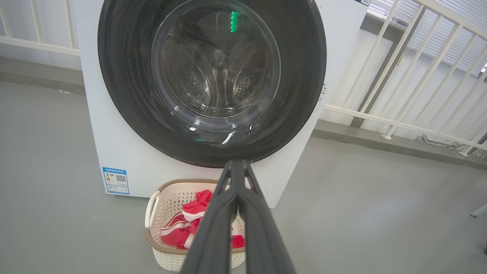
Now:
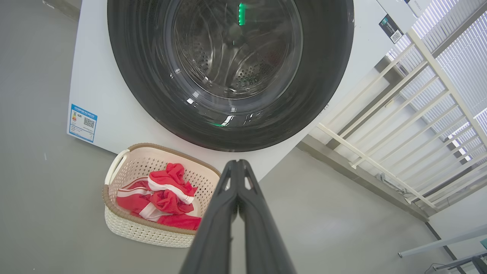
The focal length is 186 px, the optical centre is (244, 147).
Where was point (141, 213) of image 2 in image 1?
[185, 245]
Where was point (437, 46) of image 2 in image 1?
out of view
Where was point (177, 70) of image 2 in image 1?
[176, 107]
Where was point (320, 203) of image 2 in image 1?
[363, 186]
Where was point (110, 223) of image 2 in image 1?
[160, 262]
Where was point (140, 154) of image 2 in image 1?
[170, 192]
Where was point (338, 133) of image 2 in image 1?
[357, 109]
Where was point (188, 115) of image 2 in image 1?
[197, 143]
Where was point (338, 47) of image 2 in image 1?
[312, 32]
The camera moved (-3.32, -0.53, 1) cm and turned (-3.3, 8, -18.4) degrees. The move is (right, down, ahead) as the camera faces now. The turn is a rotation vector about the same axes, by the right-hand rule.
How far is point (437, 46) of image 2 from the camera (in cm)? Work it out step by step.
In image 1: out of view, so can't triangulate
Depth by eye ≈ 134.4 cm
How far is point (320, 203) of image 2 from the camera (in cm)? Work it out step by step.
In image 1: (363, 186)
Lens distortion: small
Corrected for the turn = (363, 186) rotated by (3.3, -8, 18.4) degrees = (313, 201)
Shift in x = 313 − 320 = -7 px, too small to triangulate
Depth by eye ≈ 113.9 cm
